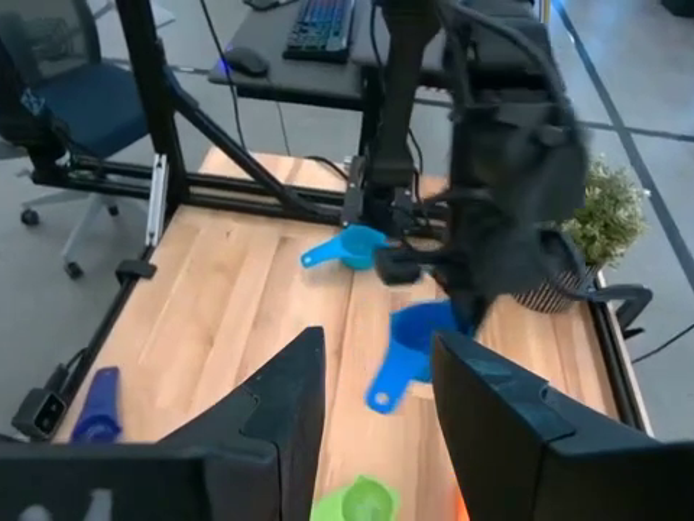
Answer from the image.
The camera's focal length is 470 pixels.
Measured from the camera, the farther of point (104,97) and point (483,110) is point (104,97).
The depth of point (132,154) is 1.92 m.
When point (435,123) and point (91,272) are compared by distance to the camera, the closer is point (91,272).
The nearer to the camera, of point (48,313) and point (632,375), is point (632,375).
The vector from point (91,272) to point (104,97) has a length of 0.65 m.
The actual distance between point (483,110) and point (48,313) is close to 1.77 m.
